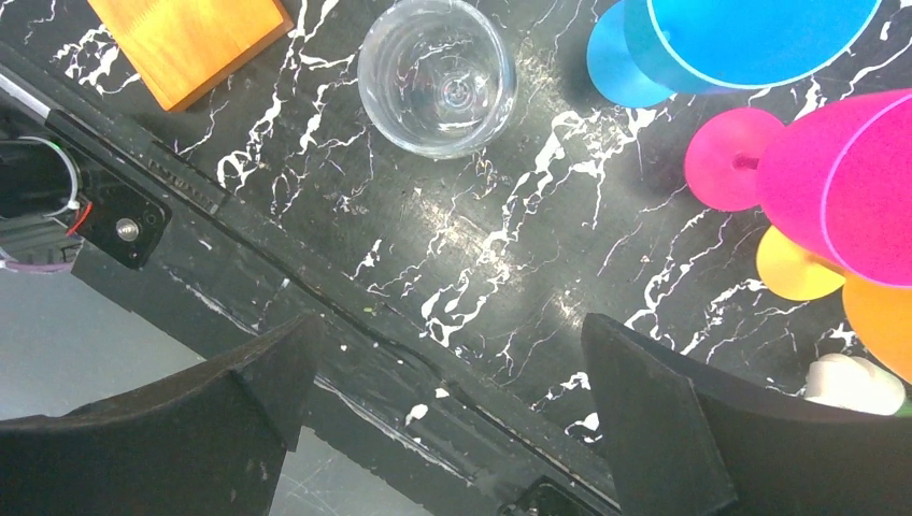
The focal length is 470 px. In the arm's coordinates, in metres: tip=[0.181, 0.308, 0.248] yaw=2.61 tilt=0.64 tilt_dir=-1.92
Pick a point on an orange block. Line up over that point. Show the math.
Orange block: at (188, 40)
Where the gripper would land: (481, 215)
Offset right in the image ≈ -0.213 m
Offset up in the image ≈ 0.131 m
Image right, in the arm's axes = (cos(yaw), sin(yaw)) = (cos(2.61), sin(2.61)) = (-0.862, 0.507)
Image up, in the arm's axes = (-sin(yaw), cos(yaw)) = (-0.507, -0.862)
Move = offset right × image right + offset up × image up = -0.213 × (-0.862, 0.507) + 0.131 × (-0.507, -0.862) = (0.117, -0.221) m
Goal = tip + move = (0.181, 0.308) + (0.117, -0.221) = (0.298, 0.087) m
Distance to move = √(0.117² + (-0.221)²) = 0.250 m
Already lined up (within 0.02 m)? 0.250 ≥ 0.02, so no
